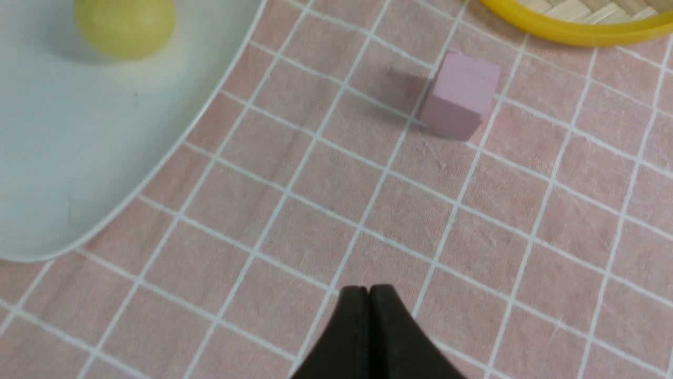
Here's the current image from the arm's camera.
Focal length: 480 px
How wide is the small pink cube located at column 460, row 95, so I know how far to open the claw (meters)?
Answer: Something like 0.038 m.
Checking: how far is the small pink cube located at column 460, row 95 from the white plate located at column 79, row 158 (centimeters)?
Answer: roughly 22.3 cm
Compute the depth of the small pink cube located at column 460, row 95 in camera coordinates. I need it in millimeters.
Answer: Close to 275 mm.
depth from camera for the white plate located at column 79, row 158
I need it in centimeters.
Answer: Its depth is about 27.7 cm.
